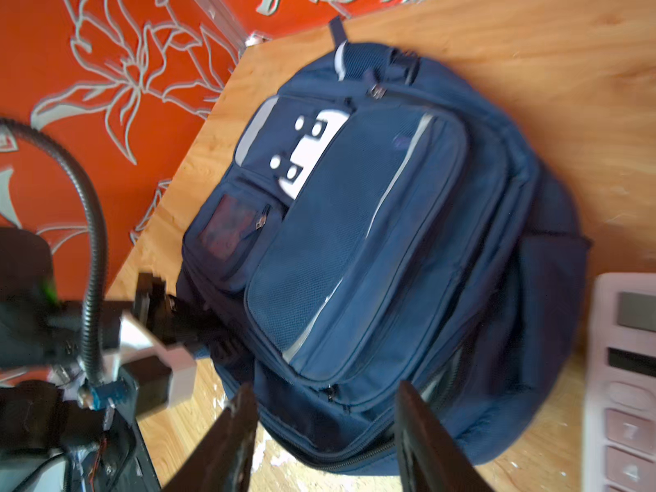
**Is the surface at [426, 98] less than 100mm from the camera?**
No

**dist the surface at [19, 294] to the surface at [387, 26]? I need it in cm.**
Somewhere around 52.4cm.

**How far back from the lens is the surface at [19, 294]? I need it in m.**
Approximately 0.196m.

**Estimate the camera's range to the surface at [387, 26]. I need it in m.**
Estimated at 0.422m.

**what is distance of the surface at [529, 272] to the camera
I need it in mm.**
That's 168mm.

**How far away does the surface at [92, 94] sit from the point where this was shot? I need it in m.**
Approximately 0.557m.

